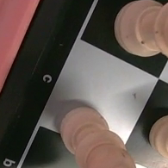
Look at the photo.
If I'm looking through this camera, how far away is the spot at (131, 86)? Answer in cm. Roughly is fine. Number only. 12
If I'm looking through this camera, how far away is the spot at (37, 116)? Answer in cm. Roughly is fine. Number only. 11
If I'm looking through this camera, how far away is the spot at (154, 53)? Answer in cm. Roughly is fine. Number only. 11
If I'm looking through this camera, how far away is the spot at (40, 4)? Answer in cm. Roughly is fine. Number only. 11
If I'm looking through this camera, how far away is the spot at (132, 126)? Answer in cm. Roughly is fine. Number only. 12
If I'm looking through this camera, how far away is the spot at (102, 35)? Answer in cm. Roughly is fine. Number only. 11
